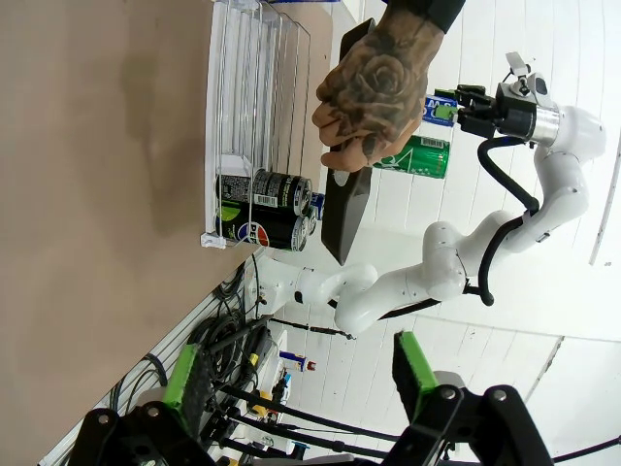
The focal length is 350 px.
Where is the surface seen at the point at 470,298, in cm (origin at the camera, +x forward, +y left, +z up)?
(211.4, -106.3, -40.6)

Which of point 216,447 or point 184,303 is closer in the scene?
point 184,303

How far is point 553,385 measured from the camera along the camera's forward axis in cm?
220.1

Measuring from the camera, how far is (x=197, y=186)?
0.478m

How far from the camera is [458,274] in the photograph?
753 millimetres

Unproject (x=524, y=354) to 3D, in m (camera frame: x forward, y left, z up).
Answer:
(2.179, -1.621, -0.886)

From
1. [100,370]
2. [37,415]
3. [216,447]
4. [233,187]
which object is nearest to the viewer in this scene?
[37,415]

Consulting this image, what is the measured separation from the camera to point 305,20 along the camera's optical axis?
2.412ft

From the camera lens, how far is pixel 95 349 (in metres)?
0.323

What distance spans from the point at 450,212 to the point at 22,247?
82.20 inches

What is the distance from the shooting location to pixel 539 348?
2.128 meters

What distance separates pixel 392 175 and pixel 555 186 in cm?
154.0

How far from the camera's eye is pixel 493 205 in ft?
6.290

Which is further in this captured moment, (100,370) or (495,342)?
(495,342)

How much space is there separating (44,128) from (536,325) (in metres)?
2.684

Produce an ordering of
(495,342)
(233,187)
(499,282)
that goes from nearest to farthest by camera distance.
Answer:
1. (233,187)
2. (499,282)
3. (495,342)

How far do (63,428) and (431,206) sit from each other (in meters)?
2.047

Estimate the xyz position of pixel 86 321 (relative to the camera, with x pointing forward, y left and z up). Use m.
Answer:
(0.308, 0.230, -0.089)

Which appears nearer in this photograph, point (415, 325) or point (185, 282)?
point (185, 282)

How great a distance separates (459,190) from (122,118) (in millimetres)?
1971

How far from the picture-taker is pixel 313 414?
2.845 m

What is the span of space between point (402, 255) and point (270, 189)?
70.64 inches

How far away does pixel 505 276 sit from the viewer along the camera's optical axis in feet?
6.584
